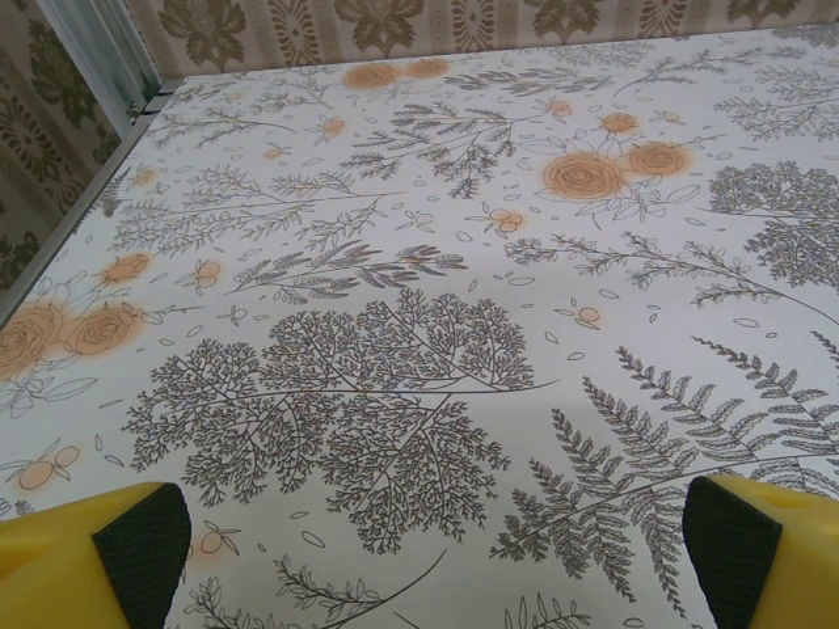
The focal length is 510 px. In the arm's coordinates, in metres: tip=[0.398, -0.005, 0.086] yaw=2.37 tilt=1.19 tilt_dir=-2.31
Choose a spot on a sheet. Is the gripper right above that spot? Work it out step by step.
Sheet: pixel (435, 317)
Going straight down, the gripper lands at: (455, 599)
Gap right in the image ≈ -0.003 m
Gap up in the image ≈ 0.105 m
Image right, in the arm's axes = (cos(yaw), sin(yaw)) = (cos(2.37), sin(2.37)) = (-0.717, 0.697)
Image up, in the arm's axes = (-sin(yaw), cos(yaw)) = (-0.697, -0.717)
Move = gap right × image right + gap up × image up = -0.003 × (-0.717, 0.697) + 0.105 × (-0.697, -0.717) = (-0.071, -0.077) m
Goal = tip + move = (0.398, -0.005) + (-0.071, -0.077) = (0.327, -0.082) m
Distance to move = √((-0.071)² + (-0.077)²) = 0.105 m
Lined up (within 0.02 m)? 0.105 ≥ 0.02, so no
